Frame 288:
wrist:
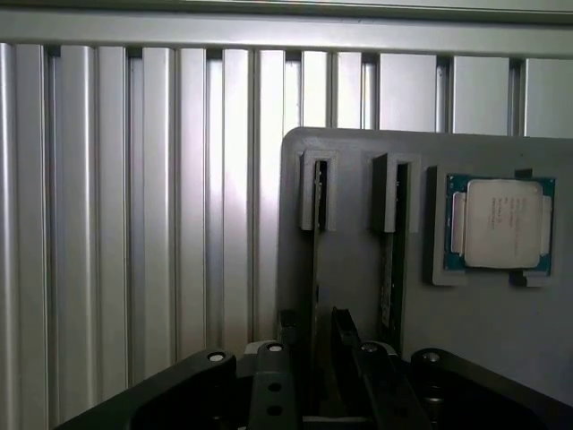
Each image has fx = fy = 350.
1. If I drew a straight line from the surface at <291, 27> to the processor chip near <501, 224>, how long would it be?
14.3 centimeters or so.
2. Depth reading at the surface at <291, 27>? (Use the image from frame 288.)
That's 18.0 centimeters.
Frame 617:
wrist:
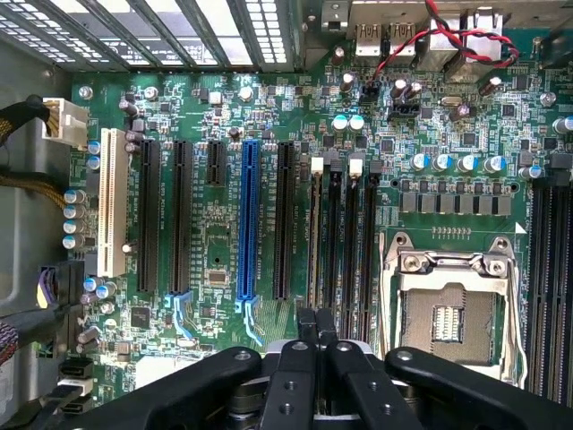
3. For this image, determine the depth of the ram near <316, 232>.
The ram near <316, 232> sits about 20.2 centimeters away.
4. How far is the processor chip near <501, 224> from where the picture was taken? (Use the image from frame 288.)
Maybe 16.6 centimeters.
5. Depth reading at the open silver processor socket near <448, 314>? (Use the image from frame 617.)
Close to 19.8 centimeters.
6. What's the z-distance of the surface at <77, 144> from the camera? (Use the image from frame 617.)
The camera is 20.8 centimeters from the surface at <77, 144>.
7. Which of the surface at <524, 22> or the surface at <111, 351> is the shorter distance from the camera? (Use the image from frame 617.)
Looks like the surface at <524, 22>.
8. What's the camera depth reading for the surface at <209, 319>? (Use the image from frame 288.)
Roughly 18.4 centimeters.
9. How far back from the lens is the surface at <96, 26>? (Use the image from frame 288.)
I'd estimate 17.6 centimeters.
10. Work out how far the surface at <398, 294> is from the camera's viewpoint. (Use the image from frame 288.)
Its depth is about 15.7 centimeters.
